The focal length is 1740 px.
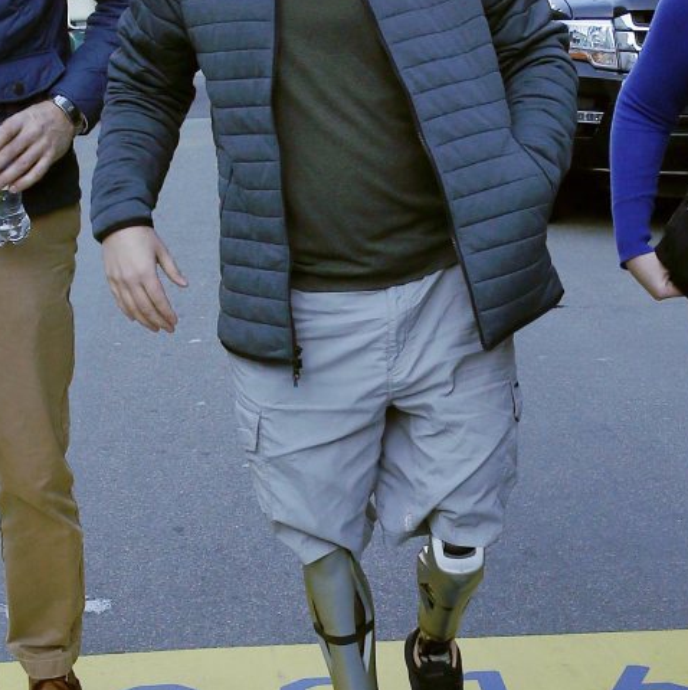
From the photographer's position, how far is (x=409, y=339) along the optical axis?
3168 mm

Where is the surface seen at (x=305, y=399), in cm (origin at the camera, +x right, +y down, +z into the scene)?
(-7, 10, 319)

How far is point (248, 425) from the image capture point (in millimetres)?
3253

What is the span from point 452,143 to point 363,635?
94 cm

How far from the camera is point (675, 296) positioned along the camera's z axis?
3266 millimetres

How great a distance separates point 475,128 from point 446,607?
3.06 feet

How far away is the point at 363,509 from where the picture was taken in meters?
3.29

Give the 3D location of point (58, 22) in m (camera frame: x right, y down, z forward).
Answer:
(-0.59, -0.66, 3.56)

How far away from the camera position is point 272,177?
3.09 m

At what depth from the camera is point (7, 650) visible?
164 inches

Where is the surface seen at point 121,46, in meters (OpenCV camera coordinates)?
(-0.43, -0.57, 3.33)

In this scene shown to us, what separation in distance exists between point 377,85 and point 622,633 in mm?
1899

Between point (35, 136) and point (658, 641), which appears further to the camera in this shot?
point (658, 641)

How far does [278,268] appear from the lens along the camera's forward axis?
3124 mm

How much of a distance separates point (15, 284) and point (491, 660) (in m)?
1.58

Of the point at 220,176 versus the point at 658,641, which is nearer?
the point at 220,176

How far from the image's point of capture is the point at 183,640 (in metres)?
4.50

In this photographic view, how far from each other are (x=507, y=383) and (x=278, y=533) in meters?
0.51

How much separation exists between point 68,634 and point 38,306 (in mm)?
762

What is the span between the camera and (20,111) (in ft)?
10.9

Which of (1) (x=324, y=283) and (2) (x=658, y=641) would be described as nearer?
(1) (x=324, y=283)
